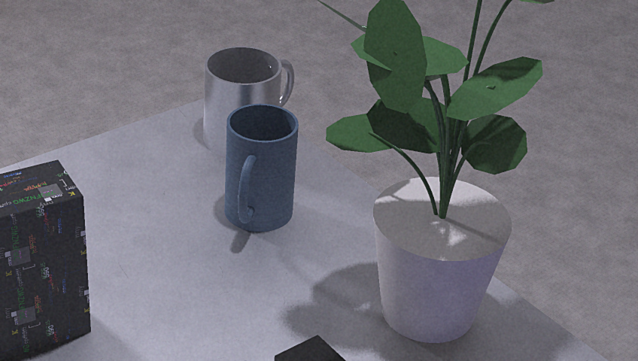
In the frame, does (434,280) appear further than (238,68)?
No

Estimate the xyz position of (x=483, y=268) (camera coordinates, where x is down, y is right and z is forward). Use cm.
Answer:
(8.1, 15.1, 111.3)

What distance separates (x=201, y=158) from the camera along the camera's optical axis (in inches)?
55.26

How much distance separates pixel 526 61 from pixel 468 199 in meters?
0.176

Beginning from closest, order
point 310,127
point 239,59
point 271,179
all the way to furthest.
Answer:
point 271,179 → point 239,59 → point 310,127

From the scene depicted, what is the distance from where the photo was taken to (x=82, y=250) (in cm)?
109.4

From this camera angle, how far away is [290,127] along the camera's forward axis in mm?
1287

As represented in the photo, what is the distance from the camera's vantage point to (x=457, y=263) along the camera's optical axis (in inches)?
43.01

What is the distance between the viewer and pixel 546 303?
8.460 feet

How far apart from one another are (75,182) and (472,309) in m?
0.474

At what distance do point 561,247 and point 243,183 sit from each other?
164.9 cm

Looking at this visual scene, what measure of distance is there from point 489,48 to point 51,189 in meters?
2.556

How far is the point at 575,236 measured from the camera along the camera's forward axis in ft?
9.117

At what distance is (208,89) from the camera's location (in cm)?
137.6

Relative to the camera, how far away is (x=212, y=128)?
4.587 ft

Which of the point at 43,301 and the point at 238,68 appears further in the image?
the point at 238,68

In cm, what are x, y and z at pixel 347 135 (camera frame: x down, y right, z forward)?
(-4.2, 2.7, 114.1)

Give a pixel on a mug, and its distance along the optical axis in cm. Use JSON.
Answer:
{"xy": [240, 95], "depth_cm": 135.7}
